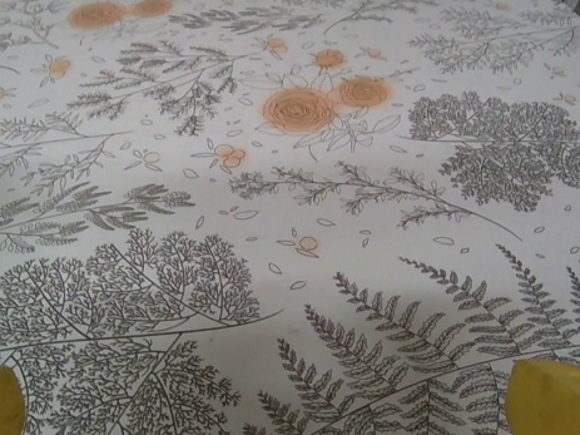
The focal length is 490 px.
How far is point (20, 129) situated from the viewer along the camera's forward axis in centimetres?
25.8

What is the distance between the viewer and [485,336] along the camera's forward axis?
189 mm

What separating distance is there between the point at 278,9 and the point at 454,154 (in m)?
0.178

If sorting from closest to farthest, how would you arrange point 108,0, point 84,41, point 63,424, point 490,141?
point 63,424, point 490,141, point 84,41, point 108,0

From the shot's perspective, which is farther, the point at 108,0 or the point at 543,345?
the point at 108,0

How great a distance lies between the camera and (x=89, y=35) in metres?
0.323

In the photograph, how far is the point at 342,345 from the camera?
0.185m

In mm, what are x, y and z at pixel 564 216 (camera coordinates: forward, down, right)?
(229, -1, 124)

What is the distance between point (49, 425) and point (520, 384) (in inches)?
5.77

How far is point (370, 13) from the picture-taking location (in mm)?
348

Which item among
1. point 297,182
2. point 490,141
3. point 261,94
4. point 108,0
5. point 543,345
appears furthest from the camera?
point 108,0

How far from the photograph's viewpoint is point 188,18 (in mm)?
339

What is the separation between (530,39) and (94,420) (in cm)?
33.6

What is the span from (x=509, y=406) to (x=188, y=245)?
0.476ft

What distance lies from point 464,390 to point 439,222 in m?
0.076

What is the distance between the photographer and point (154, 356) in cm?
17.9

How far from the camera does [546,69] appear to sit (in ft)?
1.005

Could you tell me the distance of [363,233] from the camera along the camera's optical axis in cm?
21.9

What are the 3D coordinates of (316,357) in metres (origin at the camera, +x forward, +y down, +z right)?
(0.181, 0.051, 0.009)

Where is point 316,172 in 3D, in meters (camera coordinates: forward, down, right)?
(0.243, -0.022, 0.013)

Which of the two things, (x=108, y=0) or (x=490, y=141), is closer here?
(x=490, y=141)

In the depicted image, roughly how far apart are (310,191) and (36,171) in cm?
13.8

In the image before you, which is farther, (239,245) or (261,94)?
(261,94)
